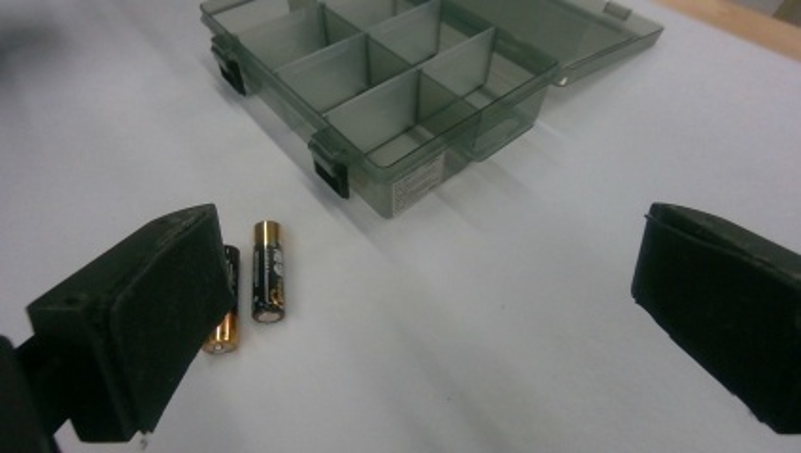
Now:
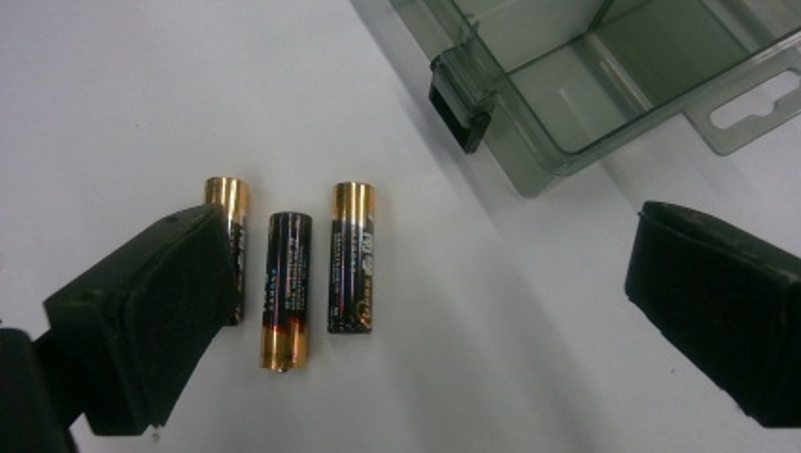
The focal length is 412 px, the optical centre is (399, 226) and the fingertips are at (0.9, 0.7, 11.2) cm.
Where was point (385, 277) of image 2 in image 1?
[294, 281]
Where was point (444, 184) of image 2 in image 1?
[332, 221]
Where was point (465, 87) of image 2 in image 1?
[328, 151]
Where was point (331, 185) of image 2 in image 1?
[251, 226]
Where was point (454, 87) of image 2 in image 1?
[322, 154]
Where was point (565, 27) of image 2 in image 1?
[396, 121]
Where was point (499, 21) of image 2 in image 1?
[344, 116]
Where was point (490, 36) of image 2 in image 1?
[341, 125]
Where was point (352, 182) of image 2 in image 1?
[264, 220]
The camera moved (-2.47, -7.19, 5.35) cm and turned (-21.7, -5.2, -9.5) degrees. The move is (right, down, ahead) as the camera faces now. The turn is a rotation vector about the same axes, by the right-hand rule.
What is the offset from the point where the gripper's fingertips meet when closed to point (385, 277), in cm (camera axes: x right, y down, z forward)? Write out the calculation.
In image 1: (294, 281)
Lens distortion: small
Without the rotation = (294, 281) rotated by (21.7, 5.2, 9.5) degrees = (336, 108)
Shift in y = 108 - 277 = -169 px
Pixels from centre = 108 - 226 = -118 px
Depth = (focal length * move down - pixels from centre * move ahead) / shift = (412 * (-7.19) - (-118) * 5.35) / (-169) = (-2962.28 - (-631.3)) / (-169) = -2330.98 / (-169) = 13.8 cm
Right of the camera = (x - centre x) * depth / focal length = (385 - 399) * 13.8 / 412 = -0.5 cm
Down from the camera = (y - centre y) * depth / focal length = (277 - 226) * 13.8 / 412 = 1.7 cm
Offset = (right, down, depth) - fingertips = (-0.5, 1.7, 13.8) - (0.9, 0.7, 11.2) = (-1.4, 1.0, 2.6) cm
If I closed now, would that point be between the fingertips? no
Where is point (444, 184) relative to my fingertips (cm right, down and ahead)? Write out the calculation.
In image 1: (332, 221)
Lens distortion: small
Without the rotation = (332, 221) rotated by (21.7, 5.2, 9.5) degrees = (382, 49)
Shift in y = 49 - 184 = -135 px
Pixels from centre = 49 - 226 = -177 px
Depth = (focal length * move down - pixels from centre * move ahead) / shift = (412 * (-7.19) - (-177) * 5.35) / (-135) = (-2962.28 - (-946.95)) / (-135) = -2015.33 / (-135) = 14.9 cm
Right of the camera = (x - centre x) * depth / focal length = (444 - 399) * 14.9 / 412 = 1.6 cm
Down from the camera = (y - centre y) * depth / focal length = (184 - 226) * 14.9 / 412 = -1.5 cm
Offset = (right, down, depth) - fingertips = (1.6, -1.5, 14.9) - (0.9, 0.7, 11.2) = (0.7, -2.2, 3.7) cm
If I closed now, would that point be between the fingertips? no
